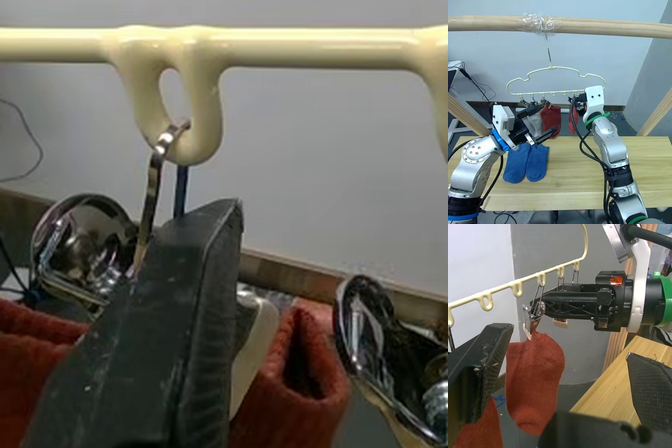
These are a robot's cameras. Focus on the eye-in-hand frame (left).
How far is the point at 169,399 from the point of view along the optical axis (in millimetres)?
64

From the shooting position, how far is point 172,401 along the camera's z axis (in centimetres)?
6.4

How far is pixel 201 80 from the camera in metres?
0.105

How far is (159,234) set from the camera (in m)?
0.090

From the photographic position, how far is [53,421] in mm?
66

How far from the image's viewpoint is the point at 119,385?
0.216ft

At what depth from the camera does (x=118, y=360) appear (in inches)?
2.69

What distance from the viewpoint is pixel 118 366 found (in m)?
0.068
